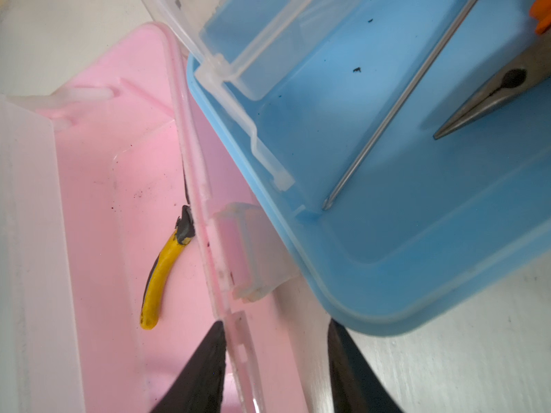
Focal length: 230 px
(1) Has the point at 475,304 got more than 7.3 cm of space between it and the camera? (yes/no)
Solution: Yes
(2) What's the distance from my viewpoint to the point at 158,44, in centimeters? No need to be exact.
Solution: 14 cm
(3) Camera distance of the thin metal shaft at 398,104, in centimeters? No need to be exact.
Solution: 14 cm
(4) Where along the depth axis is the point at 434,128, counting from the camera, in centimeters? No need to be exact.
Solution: 14 cm
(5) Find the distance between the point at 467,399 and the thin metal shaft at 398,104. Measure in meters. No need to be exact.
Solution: 0.16 m
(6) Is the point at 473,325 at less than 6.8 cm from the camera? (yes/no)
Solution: No
